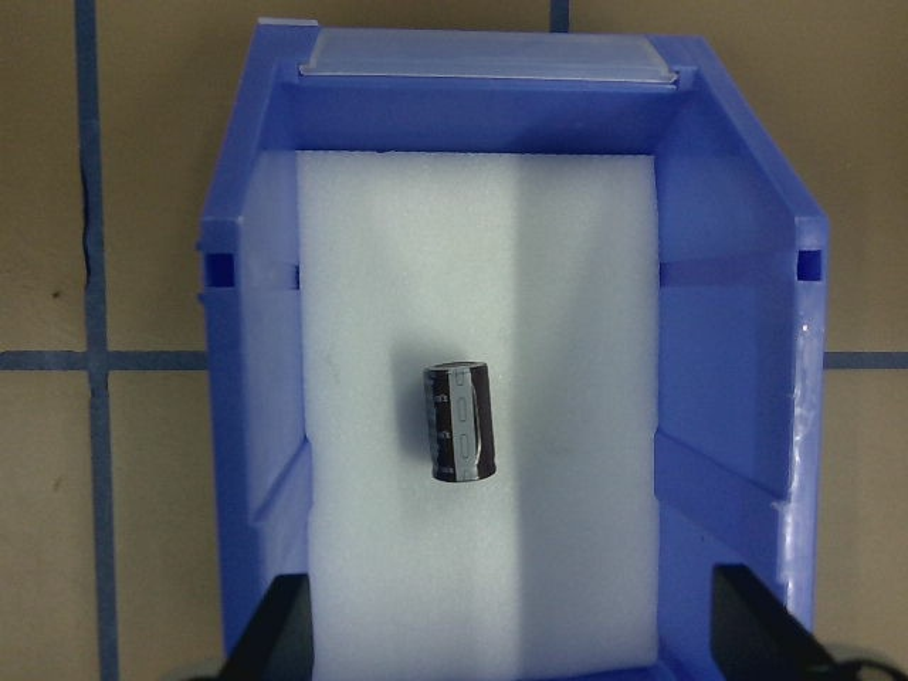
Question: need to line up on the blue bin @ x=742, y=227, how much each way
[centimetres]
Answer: 10.5 centimeters to the right, 9.5 centimeters up

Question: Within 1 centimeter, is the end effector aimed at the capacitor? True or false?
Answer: False

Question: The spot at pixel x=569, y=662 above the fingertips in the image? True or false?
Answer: False

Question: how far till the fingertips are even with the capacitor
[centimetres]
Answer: 14.6 centimeters

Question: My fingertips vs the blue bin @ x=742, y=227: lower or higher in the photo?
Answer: Lower

